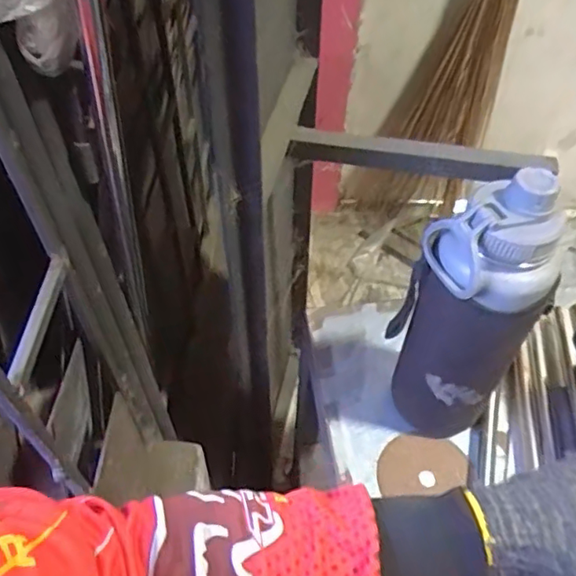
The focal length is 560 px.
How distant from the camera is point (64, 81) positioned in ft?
1.223

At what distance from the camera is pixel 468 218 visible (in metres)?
0.401

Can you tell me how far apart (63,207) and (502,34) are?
3.159 feet

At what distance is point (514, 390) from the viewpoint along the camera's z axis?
60.9cm

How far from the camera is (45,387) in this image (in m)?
0.634

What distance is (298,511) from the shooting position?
34.8 centimetres

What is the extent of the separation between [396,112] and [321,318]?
28.47 inches

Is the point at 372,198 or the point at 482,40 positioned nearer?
the point at 482,40

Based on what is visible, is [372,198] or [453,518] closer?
[453,518]

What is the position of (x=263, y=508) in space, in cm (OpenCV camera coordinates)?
(-1.5, 13.7, 35.3)

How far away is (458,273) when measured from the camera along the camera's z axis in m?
0.416

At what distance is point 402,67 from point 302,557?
3.664 ft

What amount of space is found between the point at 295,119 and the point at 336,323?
0.777ft

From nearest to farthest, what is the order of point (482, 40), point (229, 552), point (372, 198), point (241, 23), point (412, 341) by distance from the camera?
point (229, 552), point (241, 23), point (412, 341), point (482, 40), point (372, 198)

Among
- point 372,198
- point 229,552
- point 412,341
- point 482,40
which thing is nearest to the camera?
point 229,552

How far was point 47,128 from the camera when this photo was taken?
38.4cm

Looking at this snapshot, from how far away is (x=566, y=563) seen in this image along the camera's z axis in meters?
0.318

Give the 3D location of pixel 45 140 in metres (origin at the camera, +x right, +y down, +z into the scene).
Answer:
(-0.172, -0.105, 0.389)

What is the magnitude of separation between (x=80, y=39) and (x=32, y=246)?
9.84 inches

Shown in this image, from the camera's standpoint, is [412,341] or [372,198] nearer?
[412,341]

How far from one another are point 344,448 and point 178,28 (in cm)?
73.0

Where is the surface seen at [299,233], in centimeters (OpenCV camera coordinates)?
(1.8, -8.9, 91.4)

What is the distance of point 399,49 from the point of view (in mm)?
1180
